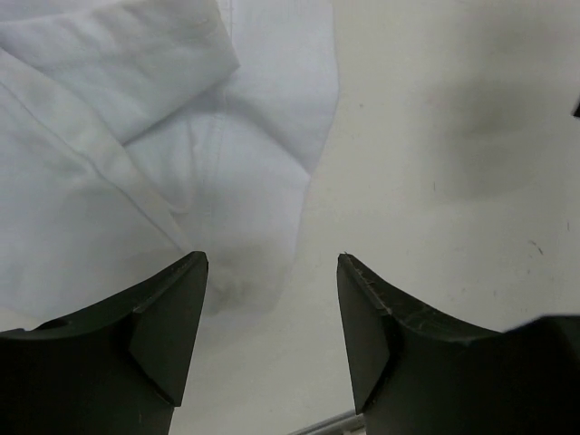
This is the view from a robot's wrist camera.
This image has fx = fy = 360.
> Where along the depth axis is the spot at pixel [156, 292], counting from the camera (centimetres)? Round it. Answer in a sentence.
The spot at pixel [156, 292] appears at a camera distance of 10 centimetres.
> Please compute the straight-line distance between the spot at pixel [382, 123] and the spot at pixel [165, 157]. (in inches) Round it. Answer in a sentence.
The spot at pixel [382, 123] and the spot at pixel [165, 157] sit about 7 inches from each other.
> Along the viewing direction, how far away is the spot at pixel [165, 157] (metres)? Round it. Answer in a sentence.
Seen from the camera, the spot at pixel [165, 157] lies at a depth of 0.23 metres.
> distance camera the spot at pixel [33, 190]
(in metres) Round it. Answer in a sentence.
The z-distance from the camera to the spot at pixel [33, 190] is 0.20 metres.
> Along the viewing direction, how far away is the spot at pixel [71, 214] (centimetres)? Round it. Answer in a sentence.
Seen from the camera, the spot at pixel [71, 214] lies at a depth of 21 centimetres.
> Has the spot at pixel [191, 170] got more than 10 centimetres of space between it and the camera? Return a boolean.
true
